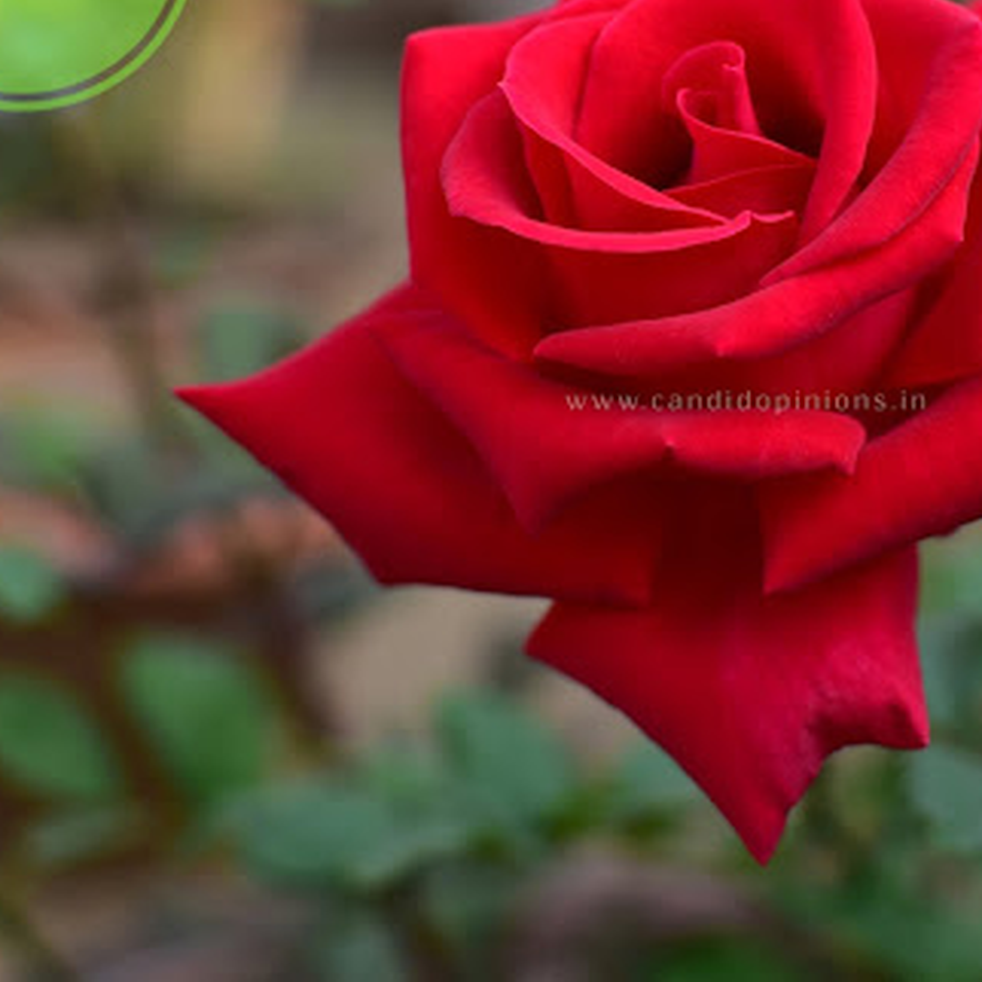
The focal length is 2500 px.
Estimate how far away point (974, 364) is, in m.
0.242
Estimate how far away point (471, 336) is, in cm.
24.4
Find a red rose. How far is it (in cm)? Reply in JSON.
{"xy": [724, 330], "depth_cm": 22.9}
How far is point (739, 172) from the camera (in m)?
0.243
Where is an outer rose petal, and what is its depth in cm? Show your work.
Location: (419, 477)
Edges: (181, 391), (645, 599)
Size in pixels = √((645 - 181)² + (599 - 391)²) = 508 px
Actual size ≈ 5.1 cm
Depth = focal length × actual size / size in pixels = 2500 × 5.1 / 508 = 25.1 cm
